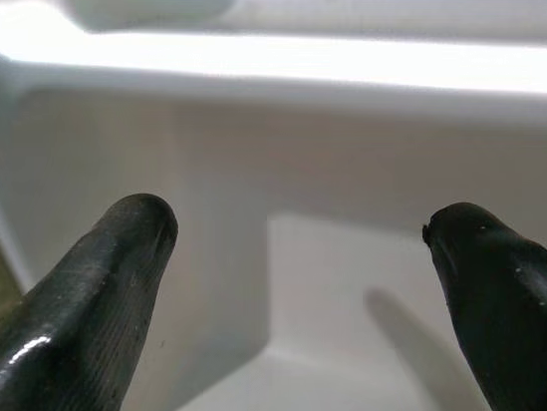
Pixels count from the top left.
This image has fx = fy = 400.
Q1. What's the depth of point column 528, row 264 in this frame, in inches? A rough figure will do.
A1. About 3 in.

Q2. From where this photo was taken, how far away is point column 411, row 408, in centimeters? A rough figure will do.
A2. About 22 cm.

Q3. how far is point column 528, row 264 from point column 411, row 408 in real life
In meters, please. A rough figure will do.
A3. About 0.18 m.

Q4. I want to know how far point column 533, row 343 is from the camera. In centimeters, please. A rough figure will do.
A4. About 6 cm.

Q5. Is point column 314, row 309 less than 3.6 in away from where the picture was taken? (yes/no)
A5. No.

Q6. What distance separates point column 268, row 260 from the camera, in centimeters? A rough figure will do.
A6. About 21 cm.

